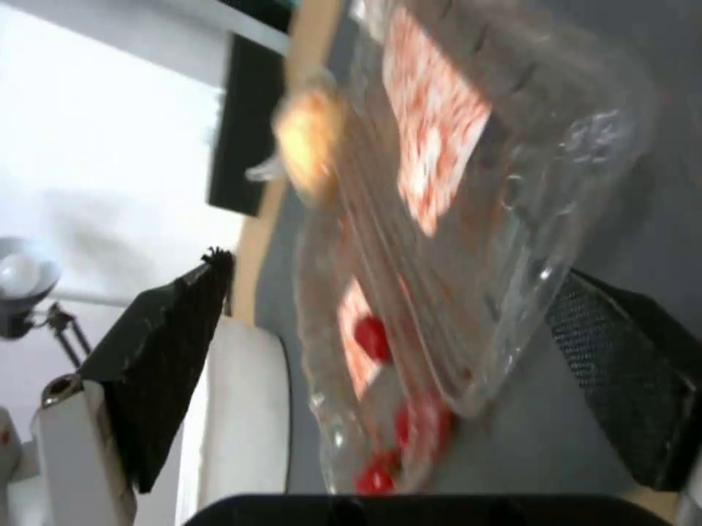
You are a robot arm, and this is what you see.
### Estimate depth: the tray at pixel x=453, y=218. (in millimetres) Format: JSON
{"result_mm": 194}

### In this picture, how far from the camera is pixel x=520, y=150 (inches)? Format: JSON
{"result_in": 6.3}

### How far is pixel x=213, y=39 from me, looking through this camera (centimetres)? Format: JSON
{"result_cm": 78.8}

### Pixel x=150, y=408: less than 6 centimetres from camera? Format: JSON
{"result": false}

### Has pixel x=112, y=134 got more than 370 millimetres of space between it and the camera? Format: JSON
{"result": true}

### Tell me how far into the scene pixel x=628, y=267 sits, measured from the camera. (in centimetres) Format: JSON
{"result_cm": 11.9}

